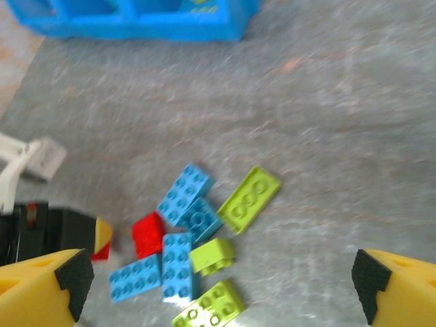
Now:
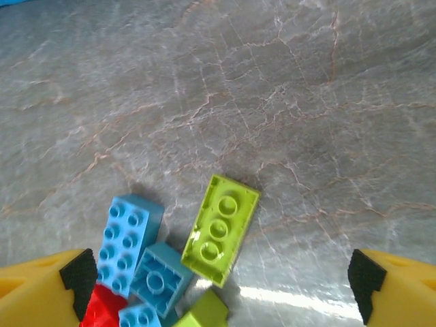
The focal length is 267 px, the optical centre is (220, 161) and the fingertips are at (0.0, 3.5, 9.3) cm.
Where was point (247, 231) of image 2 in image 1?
[264, 207]
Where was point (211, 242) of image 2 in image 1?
[239, 206]
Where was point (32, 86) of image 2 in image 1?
[156, 87]
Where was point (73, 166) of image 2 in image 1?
[164, 141]
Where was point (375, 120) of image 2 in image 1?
[361, 162]
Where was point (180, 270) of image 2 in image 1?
[214, 217]
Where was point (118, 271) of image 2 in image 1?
[175, 207]
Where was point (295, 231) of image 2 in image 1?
[294, 215]
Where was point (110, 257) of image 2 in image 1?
[173, 197]
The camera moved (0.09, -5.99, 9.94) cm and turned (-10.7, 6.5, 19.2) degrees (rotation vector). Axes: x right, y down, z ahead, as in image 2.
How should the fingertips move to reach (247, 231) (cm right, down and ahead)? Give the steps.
Match in image 1: (264, 207)
Lens distortion: small
Corrected for the turn = (264, 207) rotated by (10.7, -6.5, -19.2) degrees = (238, 146)
Parallax in y = 146 - 231 = -85 px
Pixels from centre = 146 - 161 = -15 px
Depth = (focal length × move down - pixels from centre × move ahead) / parallax = (267 × (-5.99) - (-15) × 9.94) / (-85) = (-1599.33 - (-149.1)) / (-85) = -1450.23 / (-85) = 17.1 cm
Right of the camera = (x - centre x) × depth / focal length = (247 - 220) × 17.1 / 267 = 1.7 cm
Down from the camera = (y - centre y) × depth / focal length = (231 - 161) × 17.1 / 267 = 4.5 cm
From the fingertips = (right, down, depth) - fingertips = (1.7, 4.5, 17.1) - (0.0, 3.5, 9.3) = (1.7, 1.0, 7.8) cm
Would the fingertips close on that exact spot? no
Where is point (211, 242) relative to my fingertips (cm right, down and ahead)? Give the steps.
Match in image 1: (239, 206)
Lens distortion: small
Corrected for the turn = (239, 206) rotated by (10.7, -6.5, -19.2) degrees = (214, 153)
Parallax in y = 153 - 242 = -89 px
Pixels from centre = 153 - 161 = -8 px
Depth = (focal length × move down - pixels from centre × move ahead) / parallax = (267 × (-5.99) - (-8) × 9.94) / (-89) = (-1599.33 - (-79.52)) / (-89) = -1519.81 / (-89) = 17.1 cm
Right of the camera = (x - centre x) × depth / focal length = (211 - 220) × 17.1 / 267 = -0.6 cm
Down from the camera = (y - centre y) × depth / focal length = (242 - 161) × 17.1 / 267 = 5.2 cm
From the fingertips = (right, down, depth) - fingertips = (-0.6, 5.2, 17.1) - (0.0, 3.5, 9.3) = (-0.6, 1.7, 7.8) cm
Would the fingertips close on that exact spot? no
